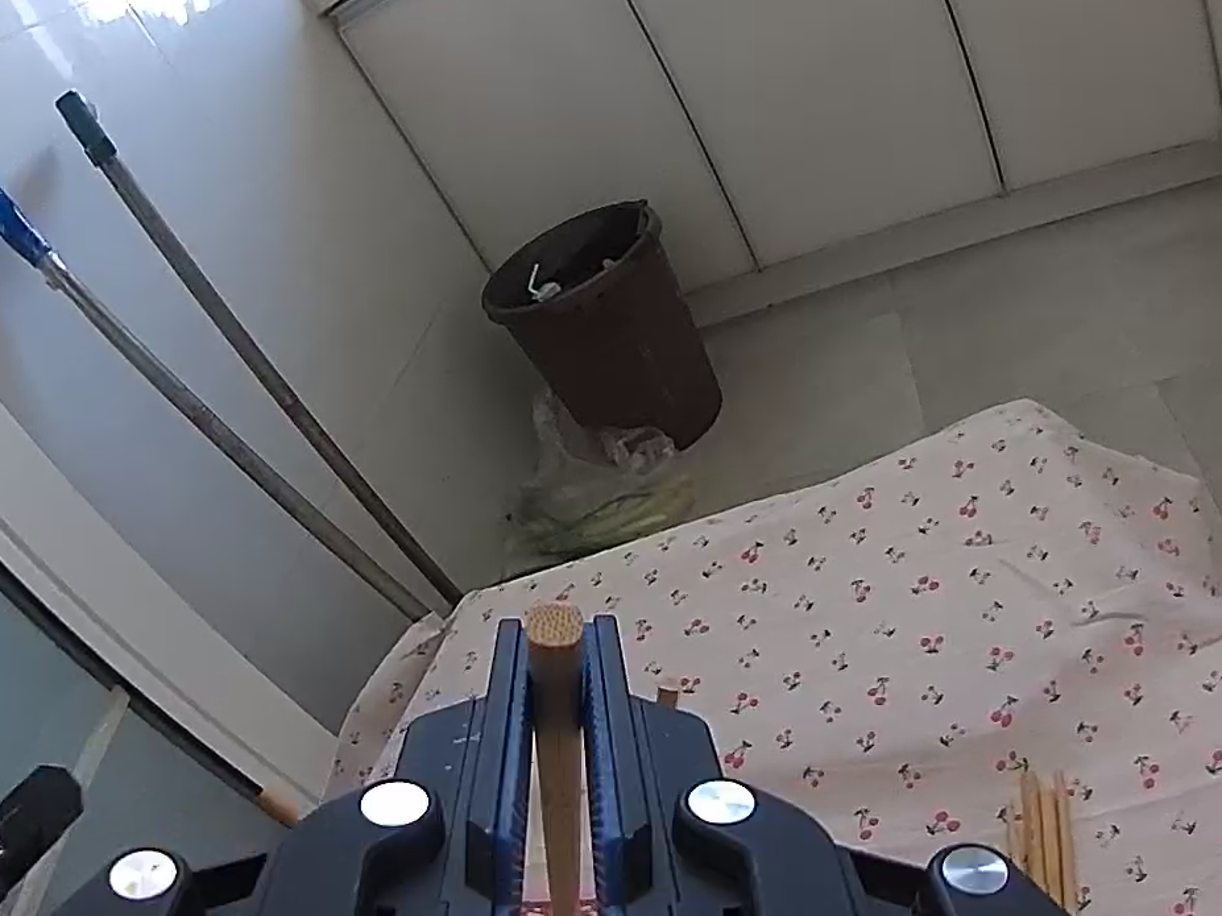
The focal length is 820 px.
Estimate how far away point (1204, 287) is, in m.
0.792
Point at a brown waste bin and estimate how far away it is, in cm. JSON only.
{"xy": [612, 342], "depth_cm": 99.3}
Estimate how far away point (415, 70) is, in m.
1.069
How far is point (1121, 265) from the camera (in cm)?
90.6
